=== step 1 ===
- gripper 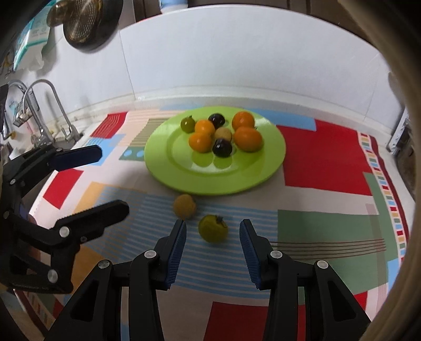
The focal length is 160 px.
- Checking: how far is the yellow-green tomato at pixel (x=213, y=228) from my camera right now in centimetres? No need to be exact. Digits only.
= 14
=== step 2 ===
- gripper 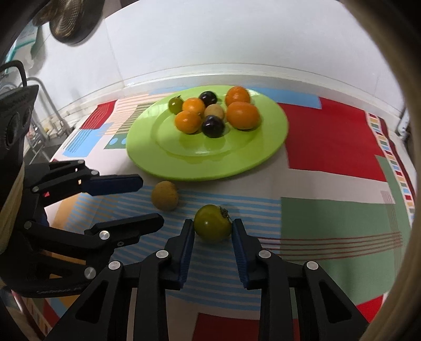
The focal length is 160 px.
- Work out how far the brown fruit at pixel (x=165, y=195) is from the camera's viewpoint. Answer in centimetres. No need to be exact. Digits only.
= 13
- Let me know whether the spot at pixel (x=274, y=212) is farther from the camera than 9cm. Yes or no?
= Yes.
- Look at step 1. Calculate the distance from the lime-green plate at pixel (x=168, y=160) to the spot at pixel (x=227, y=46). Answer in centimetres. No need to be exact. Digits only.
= 24
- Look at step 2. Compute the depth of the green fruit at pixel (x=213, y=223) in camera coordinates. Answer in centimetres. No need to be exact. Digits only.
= 11
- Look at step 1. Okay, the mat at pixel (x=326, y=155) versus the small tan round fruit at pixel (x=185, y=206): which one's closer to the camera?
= small tan round fruit
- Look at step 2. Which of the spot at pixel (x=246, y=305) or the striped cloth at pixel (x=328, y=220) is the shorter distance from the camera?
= spot at pixel (x=246, y=305)
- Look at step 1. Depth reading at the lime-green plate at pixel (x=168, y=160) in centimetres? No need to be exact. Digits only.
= 23
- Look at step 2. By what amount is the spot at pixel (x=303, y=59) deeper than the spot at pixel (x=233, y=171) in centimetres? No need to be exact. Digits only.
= 6
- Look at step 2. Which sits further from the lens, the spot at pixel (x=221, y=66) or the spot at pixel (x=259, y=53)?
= spot at pixel (x=221, y=66)
